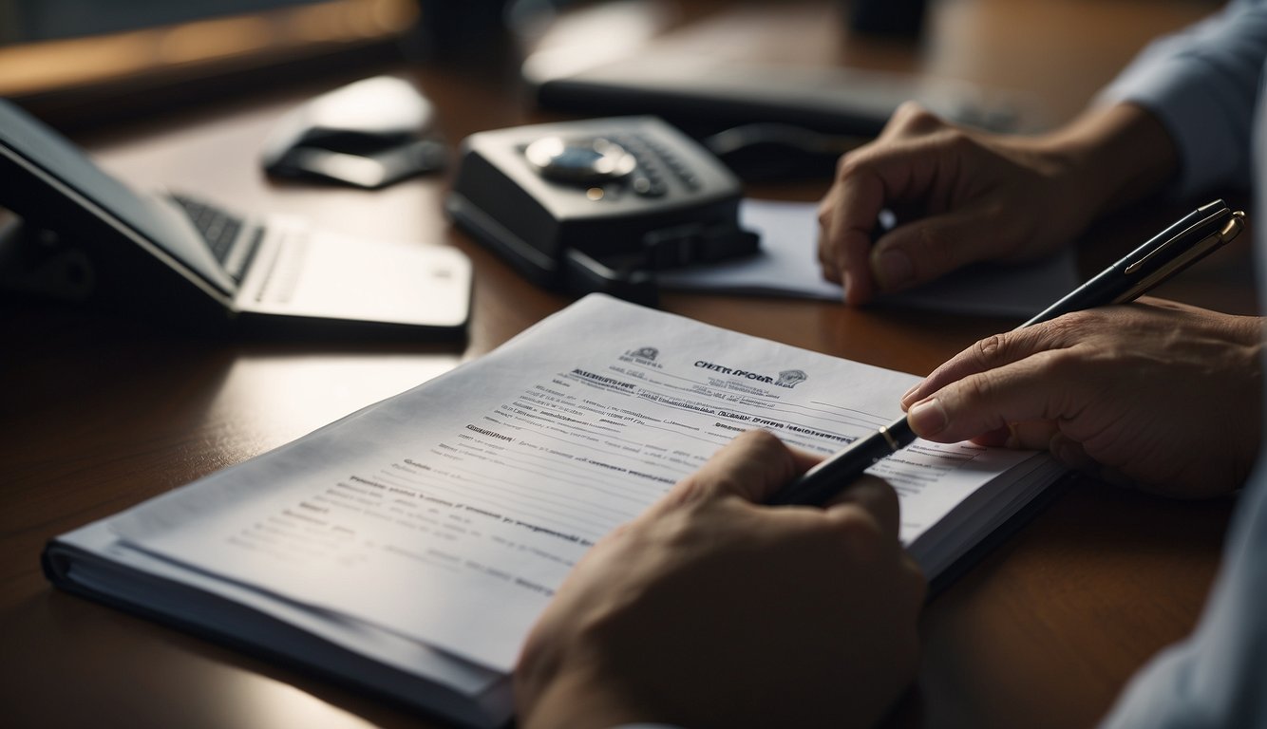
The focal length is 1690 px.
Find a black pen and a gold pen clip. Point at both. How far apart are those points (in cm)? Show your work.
Black pen: pixel (1085, 295), depth: about 48.3 cm
Gold pen clip: pixel (1184, 257), depth: about 47.8 cm
Difference across the image: about 2.9 cm
Depth difference = 48.3 - 47.8 = 0.5 cm
Straight-line distance = sqrt(difference across the image^2 + depth difference^2) = sqrt(2.9^2 + 0.5^2) = 2.9 cm
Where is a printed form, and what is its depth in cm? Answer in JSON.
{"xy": [528, 473], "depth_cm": 43.7}
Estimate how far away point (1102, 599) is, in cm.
41.4
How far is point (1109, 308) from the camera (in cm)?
47.8
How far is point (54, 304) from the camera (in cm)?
54.8
